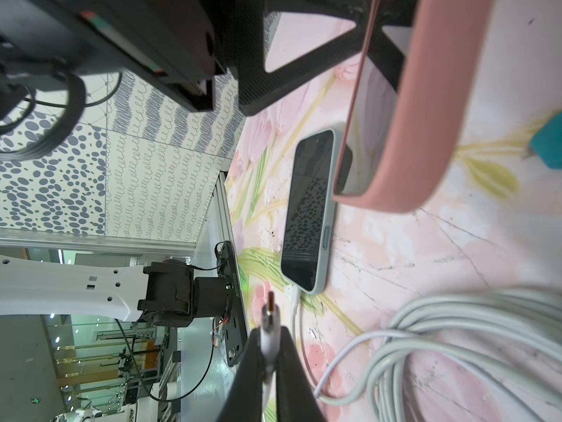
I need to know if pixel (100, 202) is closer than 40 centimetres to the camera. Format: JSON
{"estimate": false}
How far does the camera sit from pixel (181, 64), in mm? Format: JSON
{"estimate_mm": 74}
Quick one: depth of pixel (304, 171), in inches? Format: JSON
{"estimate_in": 10.1}
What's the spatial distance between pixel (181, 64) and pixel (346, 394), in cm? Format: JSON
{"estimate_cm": 23.2}
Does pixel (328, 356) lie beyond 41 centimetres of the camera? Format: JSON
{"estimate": false}
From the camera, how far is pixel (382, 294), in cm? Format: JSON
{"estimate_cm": 17.5}
